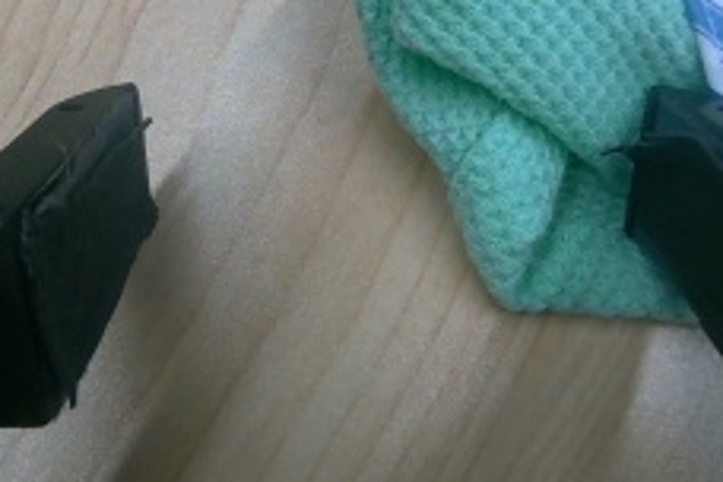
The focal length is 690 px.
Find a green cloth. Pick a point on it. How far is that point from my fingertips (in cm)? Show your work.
Where the fingertips would meet: pixel (404, 155), depth ≈ 11.2 cm
Green cloth: pixel (527, 30), depth ≈ 9.7 cm
Ahead = object depth - fingertip depth = 9.7 - 11.2 = -1.5 cm
Right of the fingertips ≈ 1.6 cm
Down from the fingertips ≈ -1.8 cm
Straight-line distance = sqrt(ahead^2 + right^2 + down^2) = sqrt((-1.5)^2 + 1.6^2 + (-1.8)^2) = 2.8 cm
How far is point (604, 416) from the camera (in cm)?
9.4
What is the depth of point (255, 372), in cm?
9.5
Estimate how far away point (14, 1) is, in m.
0.119
